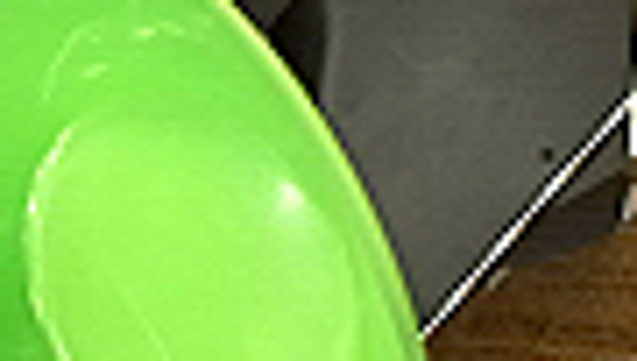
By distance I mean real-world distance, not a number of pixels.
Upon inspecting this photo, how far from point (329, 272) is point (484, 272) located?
24.9 centimetres

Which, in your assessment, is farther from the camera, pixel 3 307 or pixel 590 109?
pixel 590 109

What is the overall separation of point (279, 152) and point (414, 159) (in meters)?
0.27

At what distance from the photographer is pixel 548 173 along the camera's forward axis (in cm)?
38.1

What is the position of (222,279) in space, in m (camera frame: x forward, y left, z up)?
(0.162, 0.024, -0.025)

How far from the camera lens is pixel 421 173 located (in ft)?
1.32

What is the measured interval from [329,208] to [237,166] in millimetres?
36

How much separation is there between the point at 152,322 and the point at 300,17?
1.009 ft

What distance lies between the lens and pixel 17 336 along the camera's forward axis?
0.18 m

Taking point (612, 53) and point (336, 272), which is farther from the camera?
point (612, 53)

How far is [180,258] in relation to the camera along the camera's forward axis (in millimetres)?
166

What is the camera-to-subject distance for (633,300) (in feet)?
2.01

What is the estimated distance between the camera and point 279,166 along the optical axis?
15.4 centimetres

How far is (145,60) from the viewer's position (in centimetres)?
15.2

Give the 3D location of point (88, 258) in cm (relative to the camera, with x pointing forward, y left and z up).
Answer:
(17.6, 6.4, -2.2)

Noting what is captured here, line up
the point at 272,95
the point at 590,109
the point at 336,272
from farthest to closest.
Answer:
the point at 590,109 → the point at 336,272 → the point at 272,95

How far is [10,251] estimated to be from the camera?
0.594 feet

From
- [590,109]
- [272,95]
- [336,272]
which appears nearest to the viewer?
[272,95]

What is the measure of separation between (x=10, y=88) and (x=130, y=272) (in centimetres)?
5.8

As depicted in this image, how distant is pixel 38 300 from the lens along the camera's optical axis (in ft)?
0.60

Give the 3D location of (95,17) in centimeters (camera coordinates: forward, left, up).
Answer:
(14.7, 5.2, 3.8)

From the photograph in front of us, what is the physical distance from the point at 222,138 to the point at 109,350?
70 mm

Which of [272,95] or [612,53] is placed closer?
[272,95]
